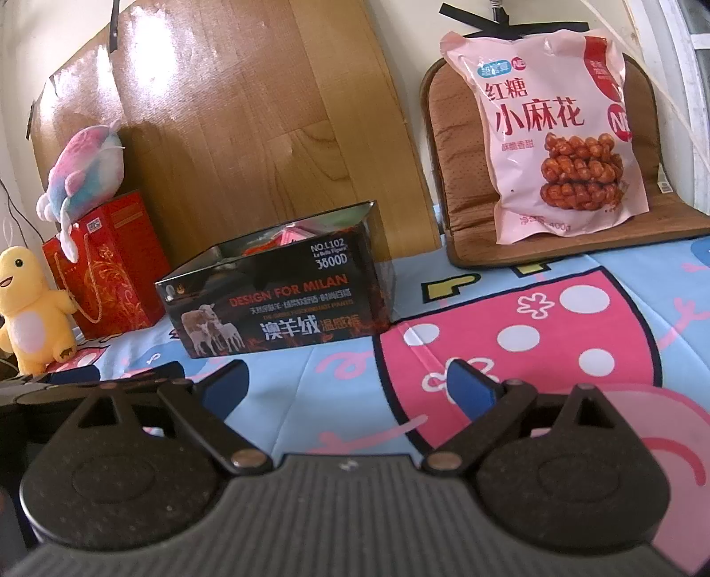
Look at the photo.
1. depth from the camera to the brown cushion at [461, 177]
36.7 centimeters from the camera.
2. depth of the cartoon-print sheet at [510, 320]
20.5 centimeters from the camera.
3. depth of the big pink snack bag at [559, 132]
24.1 centimeters from the camera.
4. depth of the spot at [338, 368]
21.7 centimeters from the camera.
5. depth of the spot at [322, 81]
33.6 centimeters from the camera.
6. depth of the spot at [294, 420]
18.2 centimeters from the camera.
